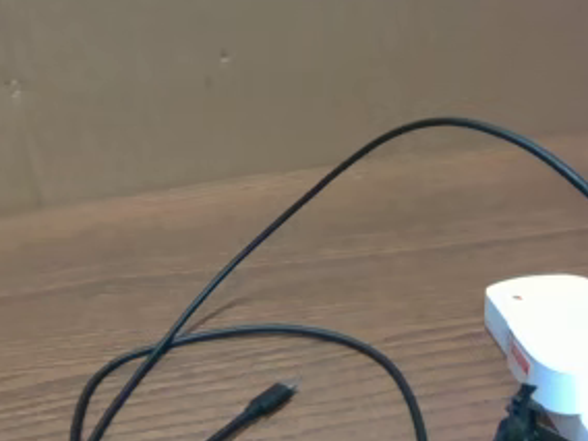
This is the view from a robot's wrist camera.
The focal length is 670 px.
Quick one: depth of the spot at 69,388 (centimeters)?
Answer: 38.6 cm, roughly.
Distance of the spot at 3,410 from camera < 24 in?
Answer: Yes.
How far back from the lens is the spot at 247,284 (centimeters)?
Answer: I'd say 47.0 cm.
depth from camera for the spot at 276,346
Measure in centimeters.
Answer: The depth is 40.8 cm.
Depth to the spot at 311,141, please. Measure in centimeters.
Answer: Maybe 62.9 cm.
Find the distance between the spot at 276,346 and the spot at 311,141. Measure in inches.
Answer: ~10.5 in
